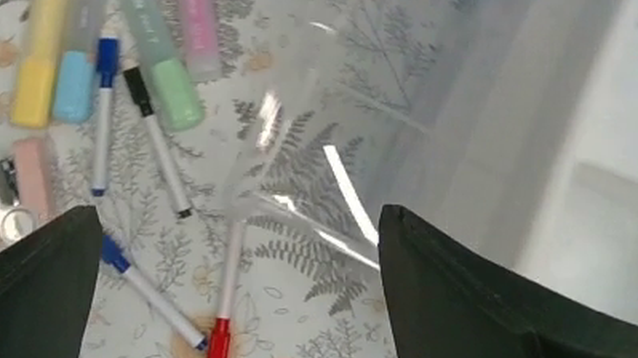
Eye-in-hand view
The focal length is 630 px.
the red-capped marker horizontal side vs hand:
left
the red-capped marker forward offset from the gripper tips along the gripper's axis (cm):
7.8
